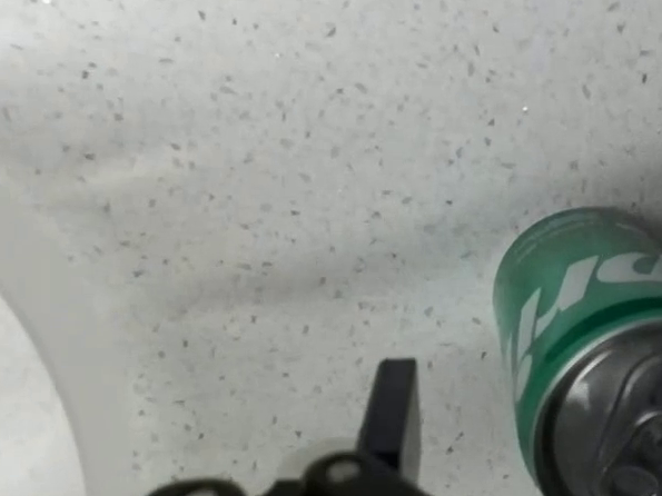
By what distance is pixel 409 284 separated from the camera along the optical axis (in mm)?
260

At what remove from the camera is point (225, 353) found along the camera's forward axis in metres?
0.274

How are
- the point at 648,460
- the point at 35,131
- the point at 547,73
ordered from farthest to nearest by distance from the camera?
the point at 35,131 → the point at 547,73 → the point at 648,460

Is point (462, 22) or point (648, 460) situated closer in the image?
point (648, 460)

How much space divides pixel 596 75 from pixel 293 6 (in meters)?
0.091

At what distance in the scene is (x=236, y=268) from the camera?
26.6 cm

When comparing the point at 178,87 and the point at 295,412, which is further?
the point at 295,412

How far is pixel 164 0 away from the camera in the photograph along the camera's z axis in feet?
0.815

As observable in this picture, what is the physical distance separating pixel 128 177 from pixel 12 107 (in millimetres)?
37

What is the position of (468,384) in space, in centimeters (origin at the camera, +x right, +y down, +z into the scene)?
(4.6, 4.5, 26.6)

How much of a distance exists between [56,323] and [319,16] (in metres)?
0.112

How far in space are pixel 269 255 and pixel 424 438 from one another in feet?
0.264

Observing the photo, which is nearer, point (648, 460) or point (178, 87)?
point (648, 460)

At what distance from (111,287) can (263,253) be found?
49 mm

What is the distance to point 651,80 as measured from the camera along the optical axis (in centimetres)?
23.4

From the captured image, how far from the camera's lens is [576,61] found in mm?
236

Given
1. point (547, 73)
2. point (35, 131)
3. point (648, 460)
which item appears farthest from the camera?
point (35, 131)

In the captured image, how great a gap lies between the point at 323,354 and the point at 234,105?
0.083 metres

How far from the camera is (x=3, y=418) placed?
28.8cm

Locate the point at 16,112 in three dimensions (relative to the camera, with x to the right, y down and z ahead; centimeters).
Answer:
(-9.0, -3.9, 26.3)

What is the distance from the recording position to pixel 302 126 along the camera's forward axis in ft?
0.827

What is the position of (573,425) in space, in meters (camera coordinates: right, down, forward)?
(0.048, 0.036, 0.156)

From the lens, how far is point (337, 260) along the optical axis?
0.856 ft
